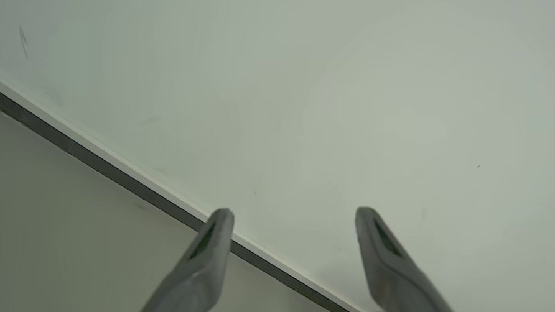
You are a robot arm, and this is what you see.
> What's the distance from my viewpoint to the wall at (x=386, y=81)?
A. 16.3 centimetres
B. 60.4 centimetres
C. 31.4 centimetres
B
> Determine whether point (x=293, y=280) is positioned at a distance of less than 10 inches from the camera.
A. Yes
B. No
B
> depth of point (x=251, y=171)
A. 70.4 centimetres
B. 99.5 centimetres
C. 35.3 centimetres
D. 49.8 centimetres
A
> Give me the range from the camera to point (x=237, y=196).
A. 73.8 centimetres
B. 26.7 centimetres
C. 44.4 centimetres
A
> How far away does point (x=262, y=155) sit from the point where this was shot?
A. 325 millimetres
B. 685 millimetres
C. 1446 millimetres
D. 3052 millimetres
B
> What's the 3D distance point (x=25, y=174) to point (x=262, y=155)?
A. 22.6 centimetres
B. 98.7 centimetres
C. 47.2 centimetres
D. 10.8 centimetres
C
